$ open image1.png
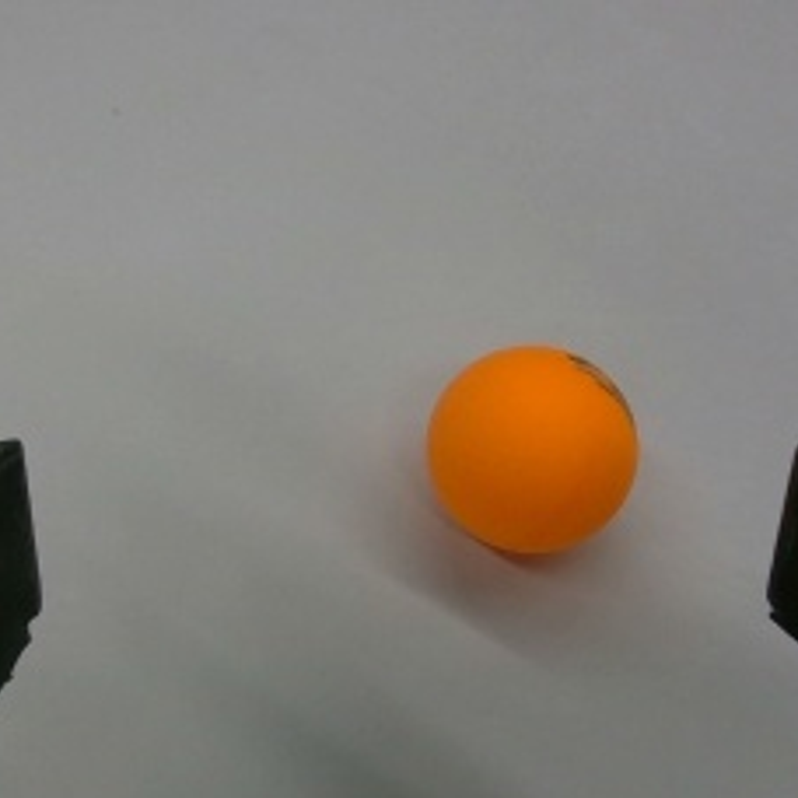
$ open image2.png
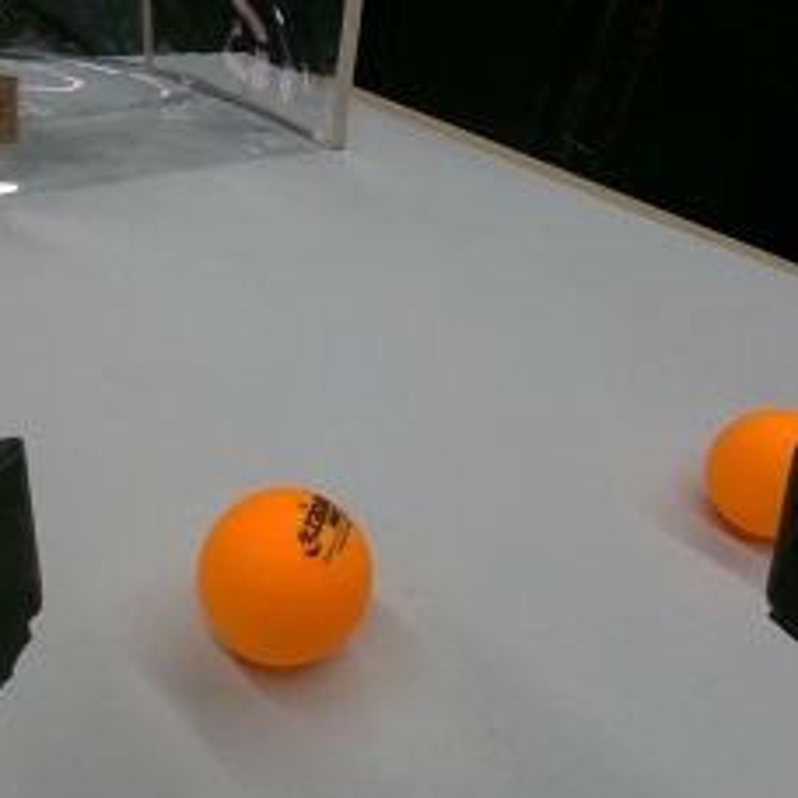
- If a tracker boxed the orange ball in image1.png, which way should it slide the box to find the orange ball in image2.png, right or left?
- left
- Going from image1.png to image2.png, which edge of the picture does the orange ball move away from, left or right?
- right
